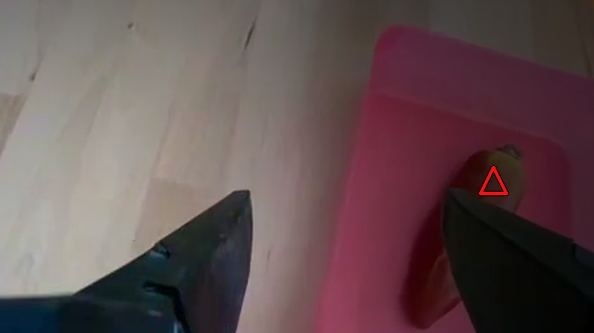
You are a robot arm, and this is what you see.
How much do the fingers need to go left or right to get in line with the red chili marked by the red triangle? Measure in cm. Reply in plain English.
11.0 cm right to line up with the red chili marked by the red triangle.
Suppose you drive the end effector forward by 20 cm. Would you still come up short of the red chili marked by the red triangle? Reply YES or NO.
NO.
